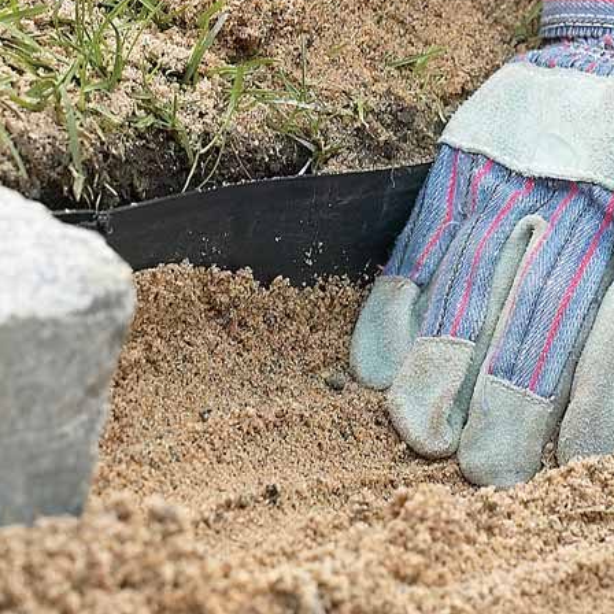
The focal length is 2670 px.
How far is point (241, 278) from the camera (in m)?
0.957
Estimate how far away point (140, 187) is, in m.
0.932
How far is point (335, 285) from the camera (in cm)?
98.3
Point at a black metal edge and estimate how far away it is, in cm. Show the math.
Position in the image: (267, 225)
Edge pixels: (63, 218), (411, 206)
Apparent size = √((411 - 63)² + (218 - 206)²) = 348 px
True size ≈ 12.6 cm
Distance from the camera = focal length · true size / apparent size = 2670 · 12.6 / 348 = 96.7 cm
